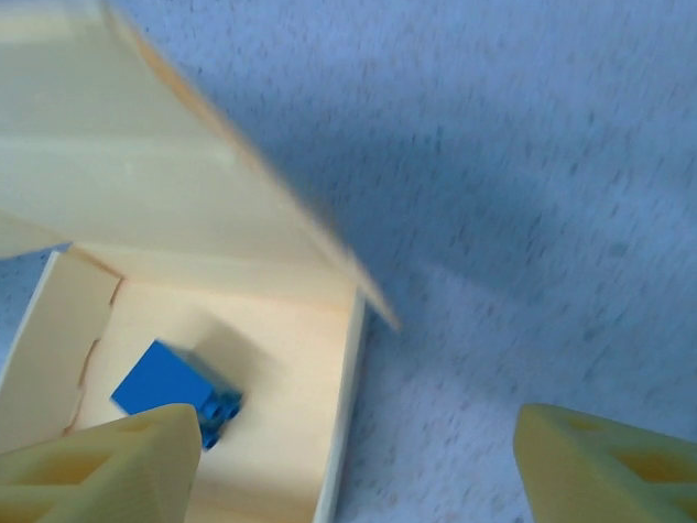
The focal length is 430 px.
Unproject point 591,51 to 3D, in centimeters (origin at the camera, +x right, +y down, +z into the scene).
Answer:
(13.6, -11.8, 23.9)

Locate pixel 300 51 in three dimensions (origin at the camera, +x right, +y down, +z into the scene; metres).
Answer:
(-0.032, -0.137, 0.281)

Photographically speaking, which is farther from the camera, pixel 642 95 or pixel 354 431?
pixel 642 95

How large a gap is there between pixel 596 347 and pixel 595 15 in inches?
7.55

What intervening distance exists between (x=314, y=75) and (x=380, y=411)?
203 mm

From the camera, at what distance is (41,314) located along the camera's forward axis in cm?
20.4

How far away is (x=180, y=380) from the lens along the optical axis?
186 mm

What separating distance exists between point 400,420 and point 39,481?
0.150m

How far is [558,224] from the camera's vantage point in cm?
21.0

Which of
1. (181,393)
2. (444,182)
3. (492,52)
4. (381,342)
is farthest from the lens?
(492,52)

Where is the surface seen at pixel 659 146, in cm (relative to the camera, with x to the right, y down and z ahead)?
(15.5, -5.7, 21.3)

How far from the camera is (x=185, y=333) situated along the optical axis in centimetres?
22.6

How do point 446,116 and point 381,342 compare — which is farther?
point 446,116

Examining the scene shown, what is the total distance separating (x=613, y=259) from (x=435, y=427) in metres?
0.114

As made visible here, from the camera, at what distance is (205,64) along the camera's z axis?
0.962ft

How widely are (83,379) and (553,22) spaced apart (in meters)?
0.333

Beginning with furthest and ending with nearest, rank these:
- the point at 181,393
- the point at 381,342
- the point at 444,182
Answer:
the point at 444,182 → the point at 381,342 → the point at 181,393

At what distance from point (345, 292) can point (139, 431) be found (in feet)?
0.405

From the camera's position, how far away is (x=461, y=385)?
0.634ft

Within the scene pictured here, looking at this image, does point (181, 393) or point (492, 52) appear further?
point (492, 52)

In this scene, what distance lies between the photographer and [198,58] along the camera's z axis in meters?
0.297

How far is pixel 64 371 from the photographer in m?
0.216

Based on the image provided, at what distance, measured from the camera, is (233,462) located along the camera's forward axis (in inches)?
7.88
